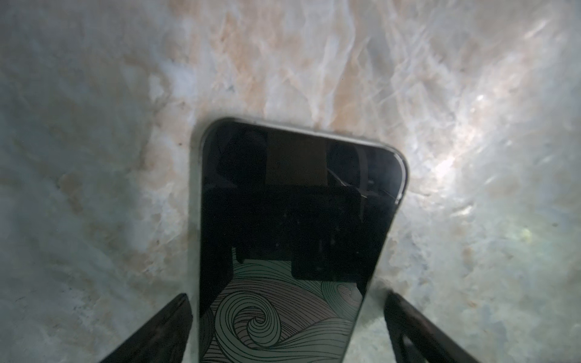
Query: how far till the fingertips are even with the phone at (301, 194)
Result: 0.6 cm
Query: Determine the left-right offset of the phone at (301, 194) from the fingertips.
Result: 0.7 cm to the right
Query: Need the vertical delta between the gripper's pointing axis and the phone at (301, 194) in gripper coordinates.
Result: 5.1 cm up
